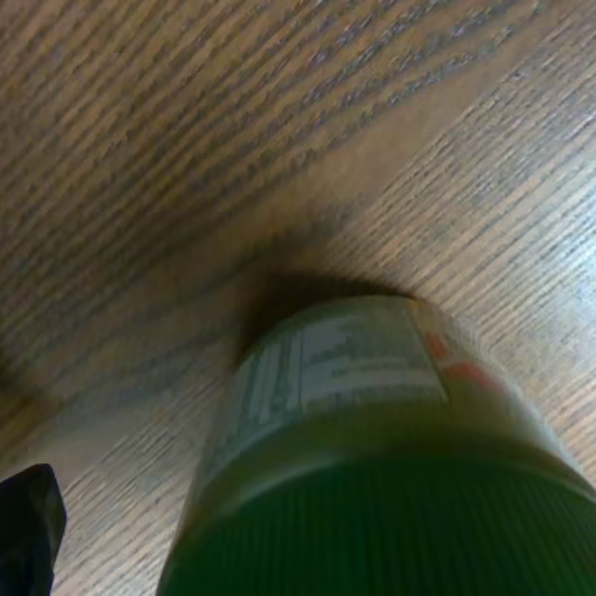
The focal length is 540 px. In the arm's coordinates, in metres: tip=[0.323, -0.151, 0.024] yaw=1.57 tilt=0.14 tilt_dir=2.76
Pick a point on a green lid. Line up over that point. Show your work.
Green lid: at (396, 523)
Where the gripper would land: (333, 401)
Error right in the picture ≈ 0.004 m
Error up in the picture ≈ 0.025 m, ignoring height (the point only appears below the landing spot because of the viewpoint)
Picture right, in the arm's axes = (cos(yaw), sin(yaw)) = (cos(1.57), sin(1.57)) = (0.001, 1.000)
Picture up, in the arm's axes = (-sin(yaw), cos(yaw)) = (-1.000, 0.001)
Move = error right * picture right + error up * picture up = 0.004 * (0.001, 1.000) + 0.025 * (-1.000, 0.001) = (-0.025, 0.004) m
New position = tip + move = (0.323, -0.151) + (-0.025, 0.004) = (0.298, -0.147) m
Length of the move = sqrt((-0.025)^2 + 0.004^2) = 0.025 m
Lined up before moving (within 0.02 m)? 0.025 >= 0.02, so no
